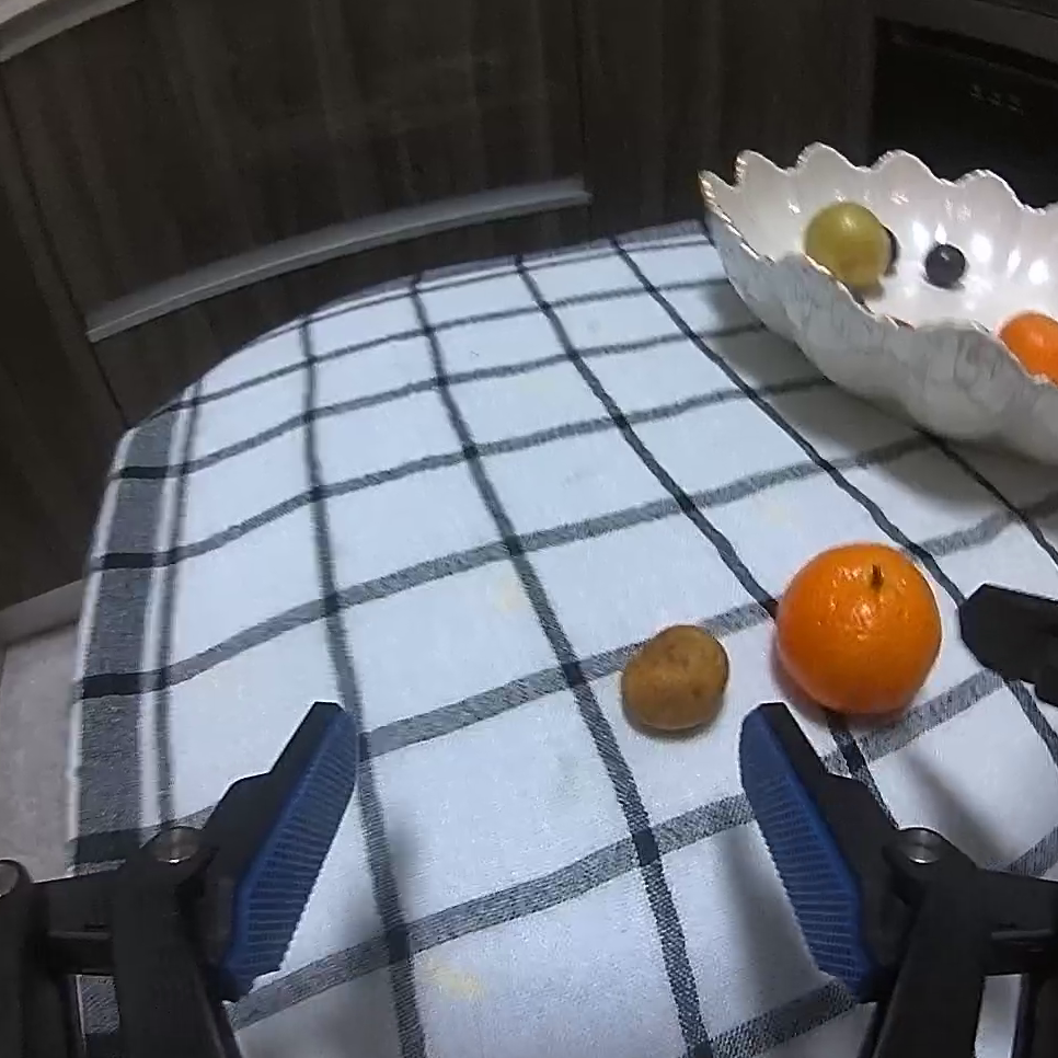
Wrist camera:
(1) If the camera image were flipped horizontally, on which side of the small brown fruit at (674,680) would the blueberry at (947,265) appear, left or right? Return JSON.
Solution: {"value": "left"}
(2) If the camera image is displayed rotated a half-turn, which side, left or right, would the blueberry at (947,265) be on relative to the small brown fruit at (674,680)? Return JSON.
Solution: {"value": "left"}
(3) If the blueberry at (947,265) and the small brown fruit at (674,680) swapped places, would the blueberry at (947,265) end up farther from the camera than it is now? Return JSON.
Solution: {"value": "no"}
